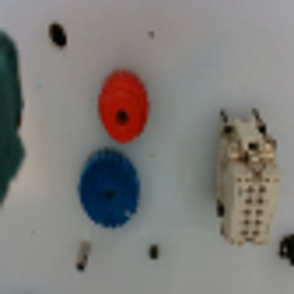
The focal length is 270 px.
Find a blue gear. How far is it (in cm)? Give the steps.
Location: (110, 183)
Opposite edges: (82, 189), (138, 189)
Apparent span = 138 - 82 = 56 px
True span ≈ 7.1 cm
Depth = focal length · true span / apparent span = 270 · 7.1 / 56 = 34.2 cm
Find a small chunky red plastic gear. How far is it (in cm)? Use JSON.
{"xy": [124, 103], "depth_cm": 28.1}
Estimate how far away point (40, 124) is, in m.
0.331
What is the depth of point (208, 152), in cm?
32.6
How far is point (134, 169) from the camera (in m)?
0.329
